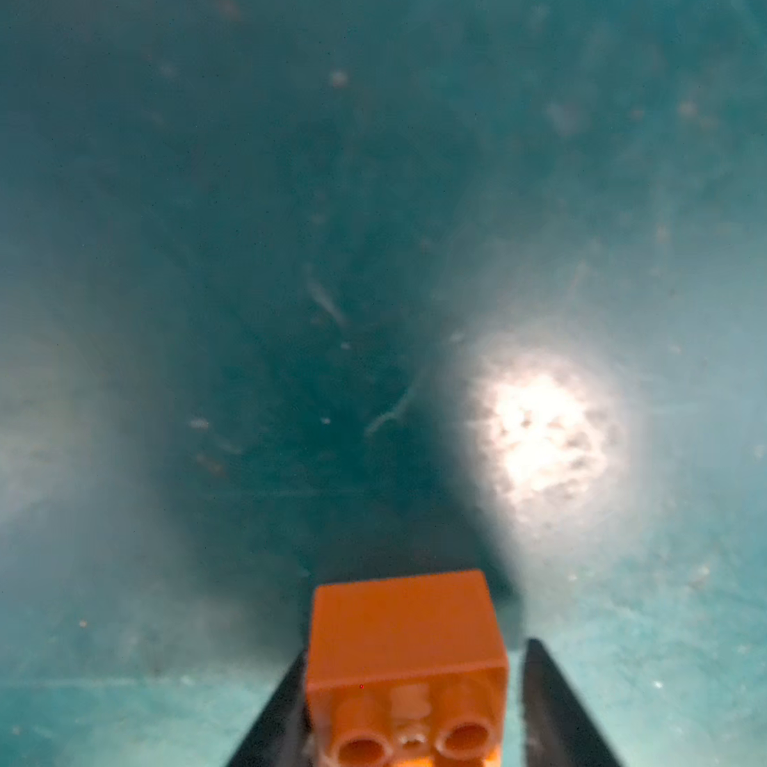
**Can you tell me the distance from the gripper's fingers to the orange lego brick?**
24 mm

